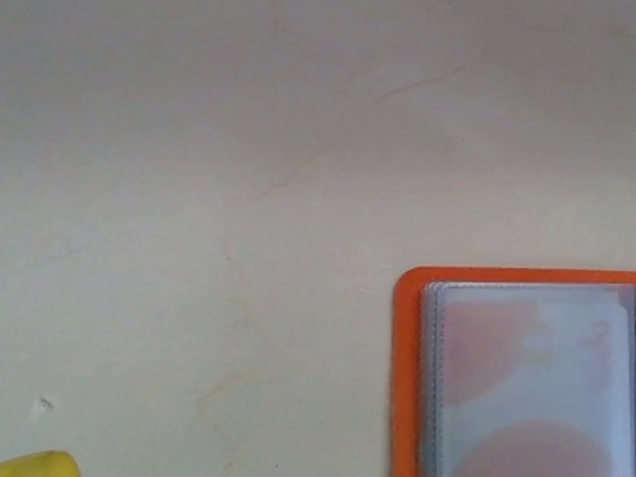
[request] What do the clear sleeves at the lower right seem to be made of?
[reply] Transparent plastic
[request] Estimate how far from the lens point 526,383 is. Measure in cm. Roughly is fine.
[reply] Approximately 16 cm
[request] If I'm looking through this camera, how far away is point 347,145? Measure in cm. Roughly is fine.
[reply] Approximately 16 cm
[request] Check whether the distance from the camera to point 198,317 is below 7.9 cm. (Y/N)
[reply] N
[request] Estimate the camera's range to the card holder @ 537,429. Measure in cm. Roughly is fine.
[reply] Approximately 16 cm
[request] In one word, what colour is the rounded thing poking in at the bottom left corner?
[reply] Yellow
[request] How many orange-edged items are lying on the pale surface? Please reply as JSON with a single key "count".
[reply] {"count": 1}
